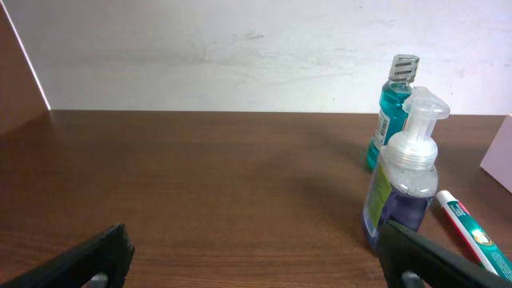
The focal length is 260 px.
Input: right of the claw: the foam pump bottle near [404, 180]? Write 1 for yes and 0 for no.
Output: 1
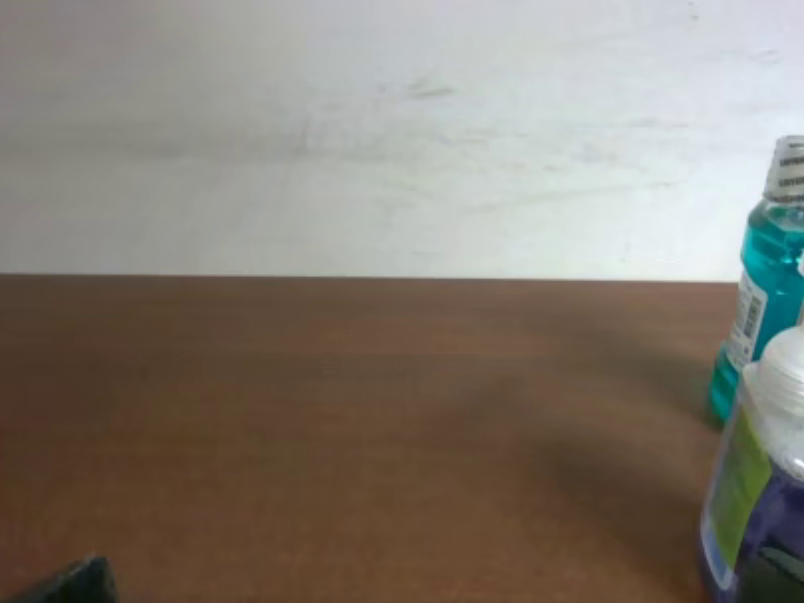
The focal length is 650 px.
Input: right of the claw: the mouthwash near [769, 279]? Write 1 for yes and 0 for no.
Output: 1
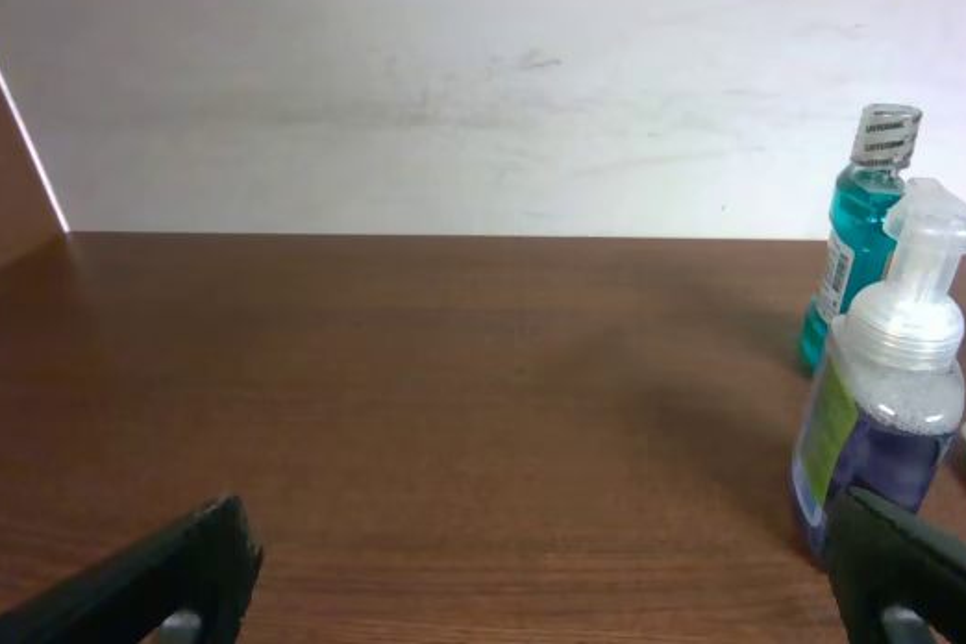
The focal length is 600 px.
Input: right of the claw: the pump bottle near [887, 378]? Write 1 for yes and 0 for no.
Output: 1
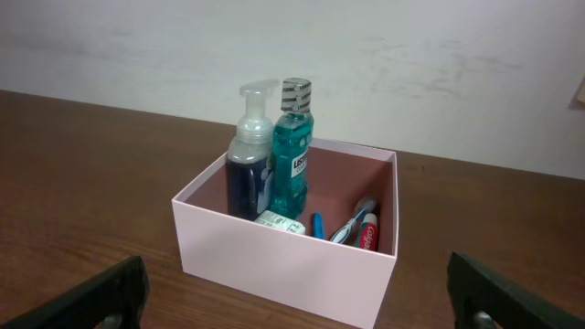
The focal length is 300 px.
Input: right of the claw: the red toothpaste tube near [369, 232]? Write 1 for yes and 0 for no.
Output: 1
